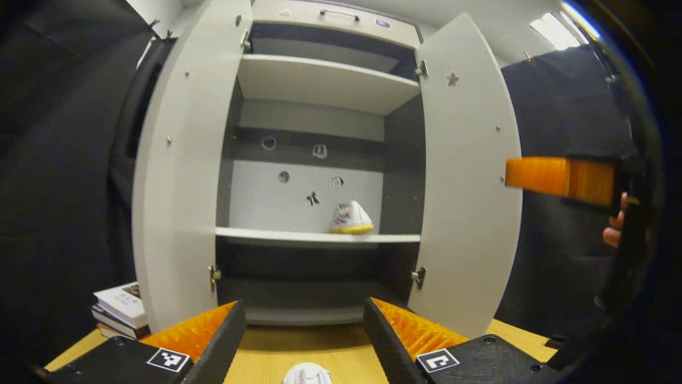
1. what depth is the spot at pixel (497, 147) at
32.7 cm
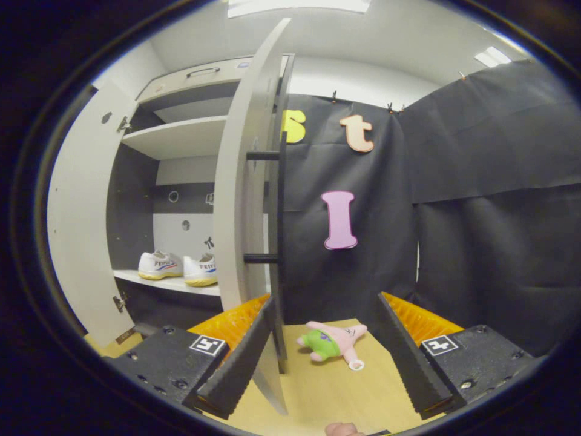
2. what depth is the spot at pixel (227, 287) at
12.7 cm
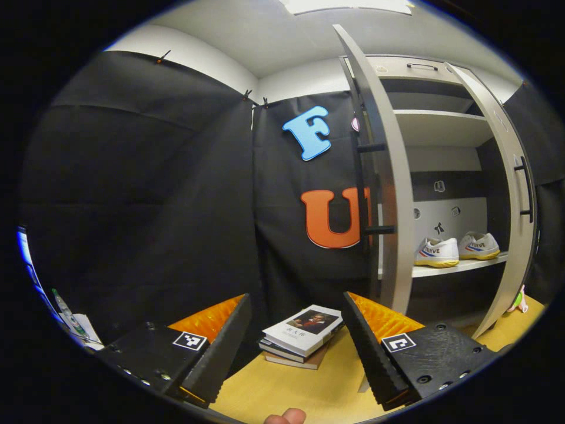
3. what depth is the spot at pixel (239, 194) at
88.4 cm
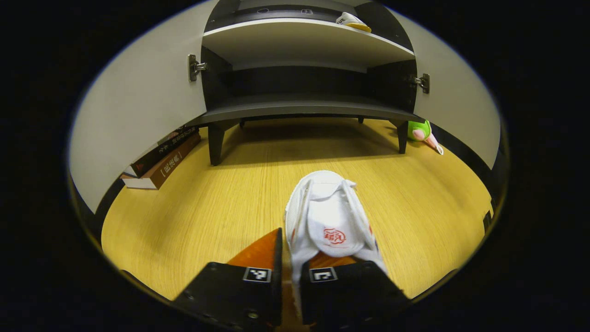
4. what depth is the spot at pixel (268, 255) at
9.3 cm
